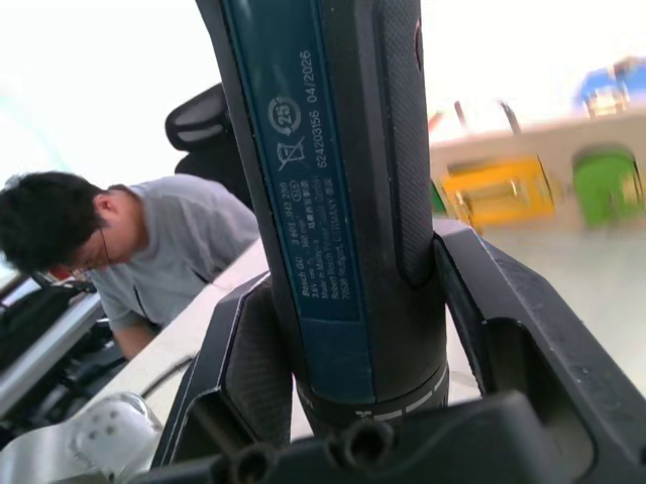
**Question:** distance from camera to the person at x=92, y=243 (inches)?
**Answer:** 34.1

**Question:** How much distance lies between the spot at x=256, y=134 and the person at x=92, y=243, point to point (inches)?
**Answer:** 37.5

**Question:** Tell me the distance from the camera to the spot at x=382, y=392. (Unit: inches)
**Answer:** 3.0

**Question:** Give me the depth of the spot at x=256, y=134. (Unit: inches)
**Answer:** 2.4

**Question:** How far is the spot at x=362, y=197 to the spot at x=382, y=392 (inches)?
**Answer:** 1.6

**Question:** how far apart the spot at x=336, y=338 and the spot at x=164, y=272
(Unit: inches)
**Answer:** 39.9

